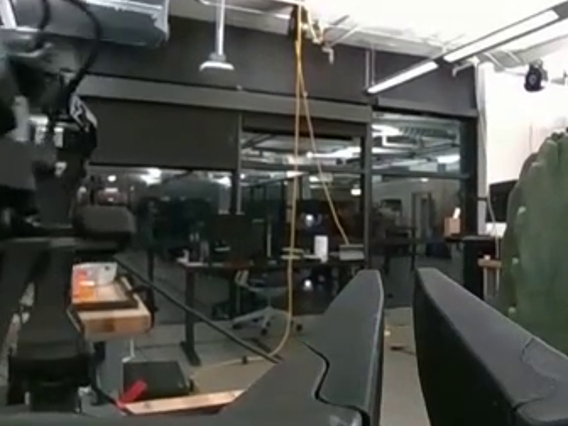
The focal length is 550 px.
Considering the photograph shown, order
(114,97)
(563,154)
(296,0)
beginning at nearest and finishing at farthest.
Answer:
(563,154) → (296,0) → (114,97)

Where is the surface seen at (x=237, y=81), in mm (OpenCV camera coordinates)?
(-388, -1136, 4861)

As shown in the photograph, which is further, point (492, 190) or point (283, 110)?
point (283, 110)

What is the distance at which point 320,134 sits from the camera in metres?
5.050

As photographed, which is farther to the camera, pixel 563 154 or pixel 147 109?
pixel 147 109

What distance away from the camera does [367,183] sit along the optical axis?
5.120 m

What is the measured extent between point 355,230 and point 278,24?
6.366ft

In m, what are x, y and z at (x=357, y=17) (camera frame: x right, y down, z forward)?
(0.594, -1.566, 4.367)

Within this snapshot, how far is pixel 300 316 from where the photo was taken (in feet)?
15.308

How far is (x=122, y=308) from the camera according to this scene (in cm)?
170.1

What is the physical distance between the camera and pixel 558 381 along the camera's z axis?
0.061 metres

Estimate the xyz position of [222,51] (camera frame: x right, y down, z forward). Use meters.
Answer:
(-0.507, -1.365, 4.750)

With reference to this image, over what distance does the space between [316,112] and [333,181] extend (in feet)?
2.135

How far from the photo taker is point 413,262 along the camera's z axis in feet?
17.255

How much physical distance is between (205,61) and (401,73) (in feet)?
5.770

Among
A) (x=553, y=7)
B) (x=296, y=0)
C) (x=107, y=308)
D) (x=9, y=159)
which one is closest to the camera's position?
(x=9, y=159)

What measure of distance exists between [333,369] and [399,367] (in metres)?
4.005

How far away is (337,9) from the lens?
13.968 ft

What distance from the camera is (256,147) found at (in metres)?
4.890

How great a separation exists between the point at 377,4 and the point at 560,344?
4.164m

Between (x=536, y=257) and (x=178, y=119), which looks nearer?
(x=536, y=257)

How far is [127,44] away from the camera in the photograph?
4.560m

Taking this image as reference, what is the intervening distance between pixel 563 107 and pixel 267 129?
2.754 metres
